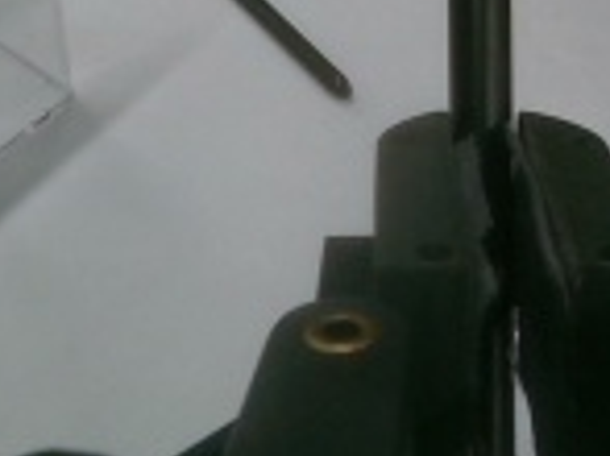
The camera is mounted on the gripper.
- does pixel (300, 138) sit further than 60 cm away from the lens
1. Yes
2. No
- 2. No
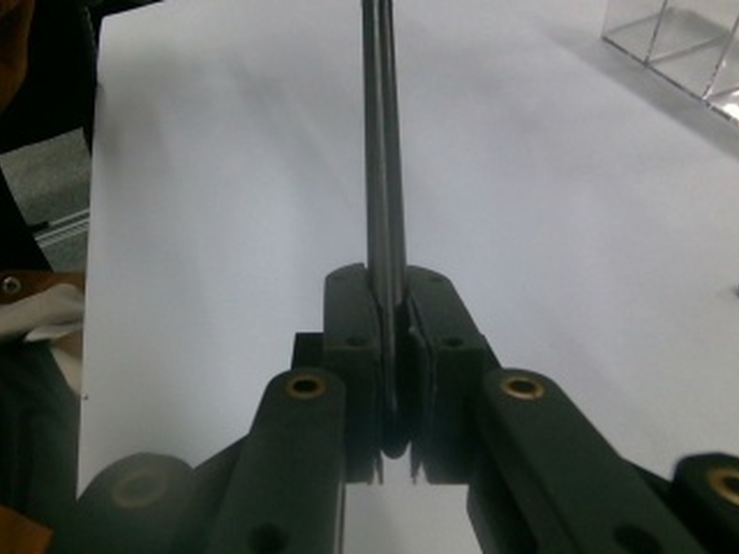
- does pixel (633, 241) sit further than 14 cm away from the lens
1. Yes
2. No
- 1. Yes
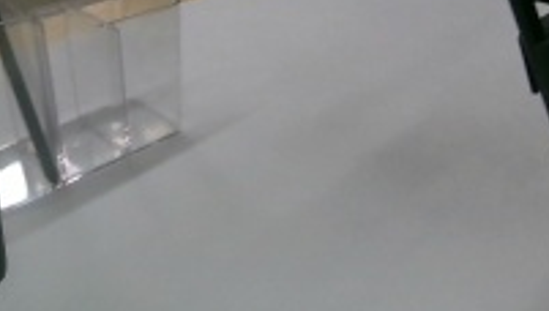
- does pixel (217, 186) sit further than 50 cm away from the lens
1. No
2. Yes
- 1. No
